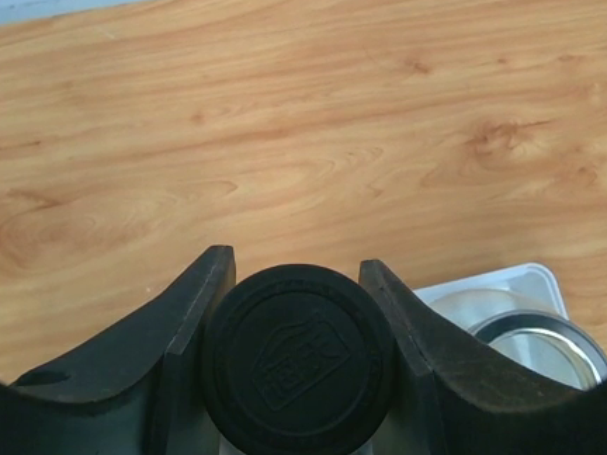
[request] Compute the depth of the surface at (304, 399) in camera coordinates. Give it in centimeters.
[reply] ~9.3 cm
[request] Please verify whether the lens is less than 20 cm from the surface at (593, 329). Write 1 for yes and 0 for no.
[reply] 0
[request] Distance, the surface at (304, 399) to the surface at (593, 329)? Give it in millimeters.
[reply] ~310 mm
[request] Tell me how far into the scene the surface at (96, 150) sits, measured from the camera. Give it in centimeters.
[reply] ~38.0 cm
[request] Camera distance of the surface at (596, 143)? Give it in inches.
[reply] ~15.2 in
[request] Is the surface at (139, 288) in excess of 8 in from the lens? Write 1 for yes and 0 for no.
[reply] 1
